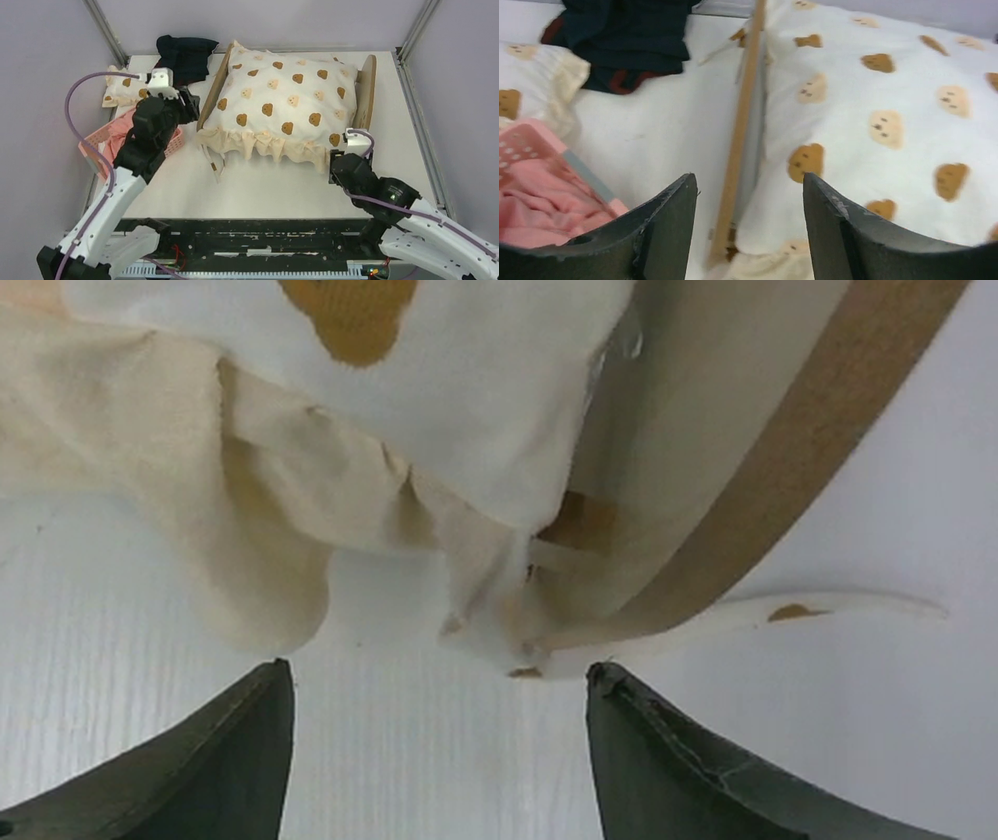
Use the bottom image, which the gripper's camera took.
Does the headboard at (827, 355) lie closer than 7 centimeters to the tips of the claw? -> no
